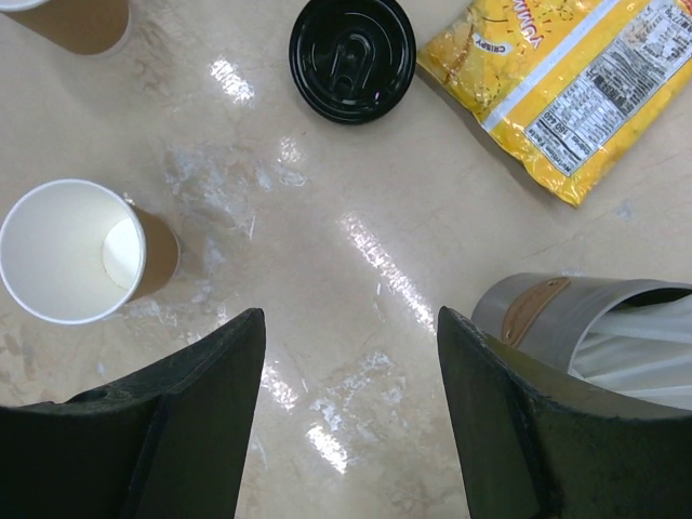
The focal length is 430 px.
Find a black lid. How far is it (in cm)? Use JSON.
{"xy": [351, 45], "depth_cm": 31.2}
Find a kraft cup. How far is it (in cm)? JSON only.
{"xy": [82, 253], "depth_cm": 33.0}
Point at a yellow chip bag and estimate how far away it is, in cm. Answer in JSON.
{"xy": [566, 80], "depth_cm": 32.1}
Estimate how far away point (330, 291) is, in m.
0.348
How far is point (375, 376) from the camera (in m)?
0.349
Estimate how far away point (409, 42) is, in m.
0.297
